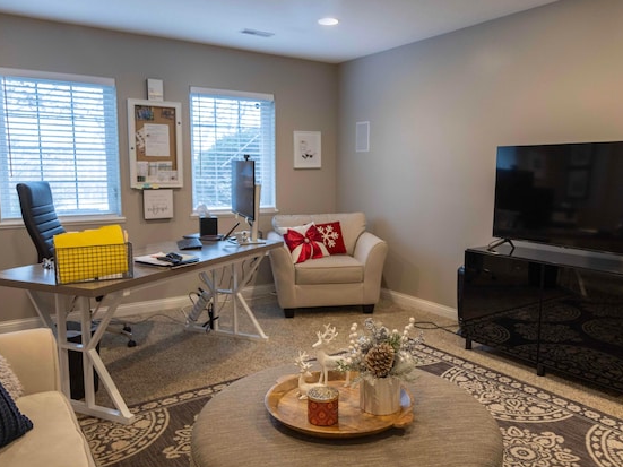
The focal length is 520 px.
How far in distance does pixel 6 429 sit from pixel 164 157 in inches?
125

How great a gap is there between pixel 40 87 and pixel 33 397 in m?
2.90

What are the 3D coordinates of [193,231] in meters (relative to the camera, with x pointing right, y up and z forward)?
(-1.05, 0.02, 4.71)

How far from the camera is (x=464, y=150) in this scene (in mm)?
4062

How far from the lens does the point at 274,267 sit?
437 centimetres

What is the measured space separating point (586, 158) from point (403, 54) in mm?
2099

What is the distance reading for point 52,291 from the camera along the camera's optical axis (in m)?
2.37

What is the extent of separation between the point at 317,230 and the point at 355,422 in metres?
3.06

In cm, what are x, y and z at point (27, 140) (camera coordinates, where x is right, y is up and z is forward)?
(-211, 69, 396)

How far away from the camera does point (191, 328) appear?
4.04m

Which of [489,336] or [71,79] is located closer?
[489,336]

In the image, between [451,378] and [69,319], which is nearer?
[451,378]

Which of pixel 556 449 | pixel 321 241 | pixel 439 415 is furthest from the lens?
pixel 321 241

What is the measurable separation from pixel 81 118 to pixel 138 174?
1.95 ft

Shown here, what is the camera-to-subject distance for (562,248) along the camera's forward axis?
3.33 meters

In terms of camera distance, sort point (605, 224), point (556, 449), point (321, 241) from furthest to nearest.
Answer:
1. point (321, 241)
2. point (605, 224)
3. point (556, 449)

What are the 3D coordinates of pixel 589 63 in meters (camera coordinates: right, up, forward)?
(1.74, 1.06, 3.20)

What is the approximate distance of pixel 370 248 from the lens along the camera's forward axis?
14.5ft

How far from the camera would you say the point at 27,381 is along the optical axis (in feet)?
6.20

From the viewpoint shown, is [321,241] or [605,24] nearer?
[605,24]

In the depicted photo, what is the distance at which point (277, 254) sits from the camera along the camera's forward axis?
4293mm

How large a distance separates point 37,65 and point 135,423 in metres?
2.76

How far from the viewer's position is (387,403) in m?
1.69
